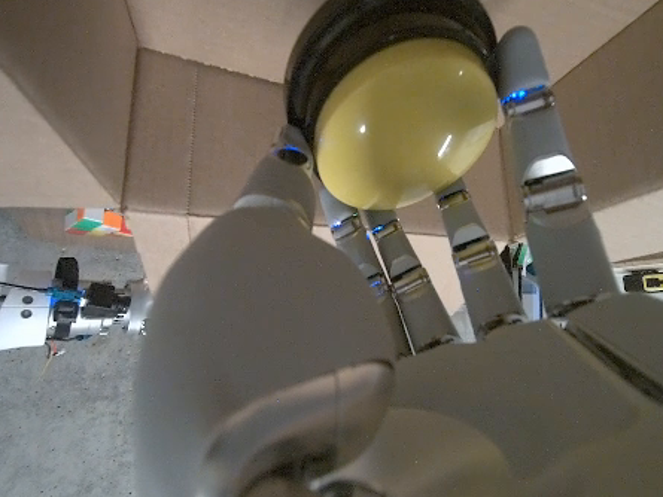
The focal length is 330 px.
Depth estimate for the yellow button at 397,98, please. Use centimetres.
Roughly 10.6 cm from the viewpoint.
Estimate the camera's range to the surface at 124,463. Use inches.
That's 28.2 in.
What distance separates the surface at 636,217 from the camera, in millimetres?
Its depth is about 200 mm.
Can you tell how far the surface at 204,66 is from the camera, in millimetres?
220 mm, roughly.
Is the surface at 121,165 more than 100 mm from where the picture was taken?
Yep.
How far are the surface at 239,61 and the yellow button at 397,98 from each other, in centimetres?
The distance is about 14.9 cm.
